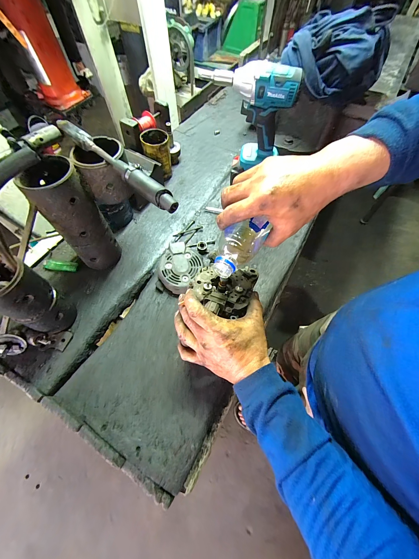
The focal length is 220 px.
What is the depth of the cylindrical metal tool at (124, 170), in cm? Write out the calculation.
Opposite edges: (56, 123), (177, 209)
Actual size across the view: about 23.4 cm
Apparent size = sqrt((177 - 56)^2 + (209 - 123)^2) = 148 px
Distance from the camera = focal length * actual size / apparent size = 220 * 23.4 / 148 = 34.8 cm
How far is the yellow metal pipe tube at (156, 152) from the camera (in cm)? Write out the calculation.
Opposite edges: (151, 128), (165, 181)
Actual size across the view: about 15.9 cm
Apparent size = sqrt((165 - 151)^2 + (181 - 128)^2) = 55 px
Distance from the camera = focal length * actual size / apparent size = 220 * 15.9 / 55 = 63.6 cm
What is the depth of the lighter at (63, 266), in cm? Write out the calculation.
Opposite edges: (43, 264), (78, 268)
Actual size across the view: about 8.4 cm
Apparent size = sqrt((78 - 43)^2 + (268 - 264)^2) = 35 px
Distance from the camera = focal length * actual size / apparent size = 220 * 8.4 / 35 = 52.8 cm
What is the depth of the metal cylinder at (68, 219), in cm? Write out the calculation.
Opposite edges: (35, 164), (114, 265)
Actual size across the view: about 26.3 cm
Apparent size = sqrt((114 - 35)^2 + (265 - 164)^2) = 128 px
Distance from the camera = focal length * actual size / apparent size = 220 * 26.3 / 128 = 45.2 cm
